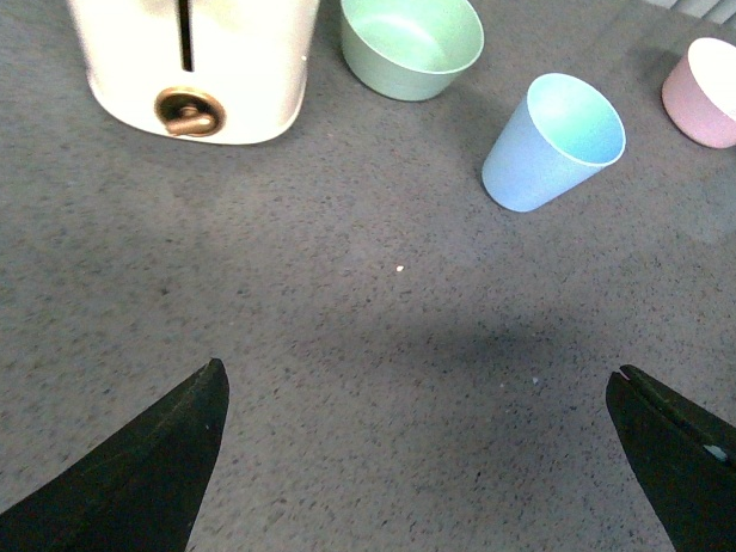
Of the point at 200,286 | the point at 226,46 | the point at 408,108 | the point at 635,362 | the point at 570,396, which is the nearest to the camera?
the point at 226,46

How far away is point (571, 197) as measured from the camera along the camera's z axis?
1.330ft

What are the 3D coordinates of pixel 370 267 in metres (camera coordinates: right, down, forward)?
(0.002, -0.006, 0.321)

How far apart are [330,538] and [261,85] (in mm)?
247

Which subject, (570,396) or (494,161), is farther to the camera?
(494,161)

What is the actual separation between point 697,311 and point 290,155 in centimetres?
35.0

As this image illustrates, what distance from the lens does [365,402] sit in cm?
28.3

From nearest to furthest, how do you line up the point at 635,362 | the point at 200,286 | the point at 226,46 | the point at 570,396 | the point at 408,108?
the point at 226,46, the point at 200,286, the point at 570,396, the point at 635,362, the point at 408,108

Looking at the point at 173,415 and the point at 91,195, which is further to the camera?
the point at 91,195

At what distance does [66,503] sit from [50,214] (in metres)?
0.263

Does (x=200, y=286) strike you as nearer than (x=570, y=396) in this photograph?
Yes

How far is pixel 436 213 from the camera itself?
357 millimetres

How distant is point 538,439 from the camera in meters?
0.302

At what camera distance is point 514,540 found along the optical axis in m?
0.272

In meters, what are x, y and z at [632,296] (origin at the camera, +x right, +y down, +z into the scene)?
(0.212, 0.017, 0.377)

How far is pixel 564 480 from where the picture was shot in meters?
0.295

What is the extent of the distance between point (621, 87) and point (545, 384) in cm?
35.7

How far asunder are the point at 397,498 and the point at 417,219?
0.615ft

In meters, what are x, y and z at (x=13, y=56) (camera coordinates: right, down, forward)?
(-0.227, -0.140, 0.305)

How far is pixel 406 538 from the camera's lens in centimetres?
25.7

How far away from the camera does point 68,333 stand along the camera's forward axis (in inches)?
9.89

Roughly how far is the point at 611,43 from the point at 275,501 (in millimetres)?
570

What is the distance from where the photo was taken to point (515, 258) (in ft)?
1.181
